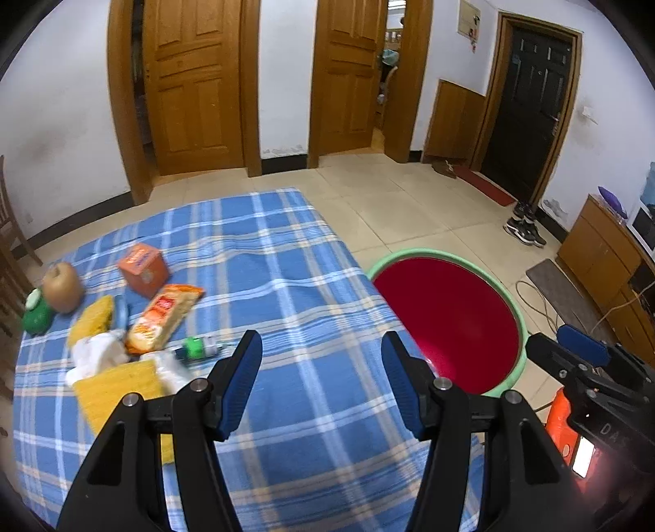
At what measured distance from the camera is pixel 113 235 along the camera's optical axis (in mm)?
316

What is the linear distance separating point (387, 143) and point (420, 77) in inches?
31.12

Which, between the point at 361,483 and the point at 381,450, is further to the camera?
the point at 381,450

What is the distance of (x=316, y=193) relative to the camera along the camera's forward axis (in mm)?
1551

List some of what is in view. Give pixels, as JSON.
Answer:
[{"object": "apple", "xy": [62, 287]}]

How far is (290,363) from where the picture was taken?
214 mm

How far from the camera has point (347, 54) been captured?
1.477 m

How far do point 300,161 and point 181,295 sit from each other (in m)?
1.749

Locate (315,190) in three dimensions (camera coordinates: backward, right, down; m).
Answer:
(-1.579, -0.057, -0.515)

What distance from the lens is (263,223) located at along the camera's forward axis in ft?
1.175

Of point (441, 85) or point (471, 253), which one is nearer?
point (471, 253)

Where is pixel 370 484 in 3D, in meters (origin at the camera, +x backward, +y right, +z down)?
(-0.139, 0.035, 0.164)

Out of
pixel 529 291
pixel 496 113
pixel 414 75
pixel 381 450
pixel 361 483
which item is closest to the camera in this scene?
pixel 361 483

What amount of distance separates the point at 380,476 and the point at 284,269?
240 millimetres

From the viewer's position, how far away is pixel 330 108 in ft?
5.905

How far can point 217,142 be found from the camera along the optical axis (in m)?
1.633

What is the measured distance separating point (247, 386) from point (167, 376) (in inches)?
4.96

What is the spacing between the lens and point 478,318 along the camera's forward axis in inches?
14.22
